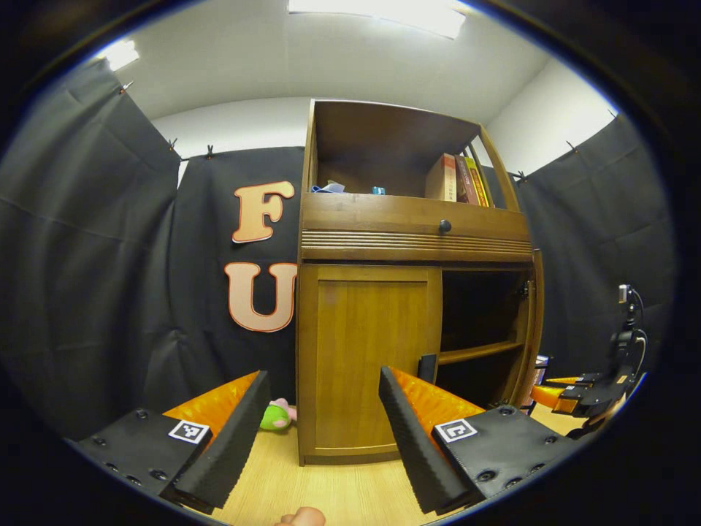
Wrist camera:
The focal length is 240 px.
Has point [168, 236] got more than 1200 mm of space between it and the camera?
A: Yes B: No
B
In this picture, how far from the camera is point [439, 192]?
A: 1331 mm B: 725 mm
B
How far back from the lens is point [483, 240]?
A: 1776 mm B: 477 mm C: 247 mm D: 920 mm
B
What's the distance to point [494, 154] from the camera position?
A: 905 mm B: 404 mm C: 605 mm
C
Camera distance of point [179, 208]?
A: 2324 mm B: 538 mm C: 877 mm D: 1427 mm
C
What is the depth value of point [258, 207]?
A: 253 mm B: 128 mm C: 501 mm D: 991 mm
D
